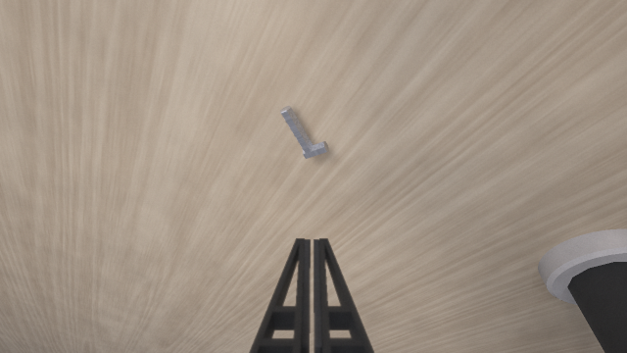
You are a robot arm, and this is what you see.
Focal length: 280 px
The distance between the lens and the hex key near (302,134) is 20 cm.
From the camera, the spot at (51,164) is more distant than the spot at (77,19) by 10 cm.
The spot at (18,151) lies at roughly 27 cm from the camera.
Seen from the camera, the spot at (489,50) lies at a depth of 16 cm.
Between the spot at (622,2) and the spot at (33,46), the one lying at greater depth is the spot at (33,46).
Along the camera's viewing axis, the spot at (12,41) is 20 cm out.
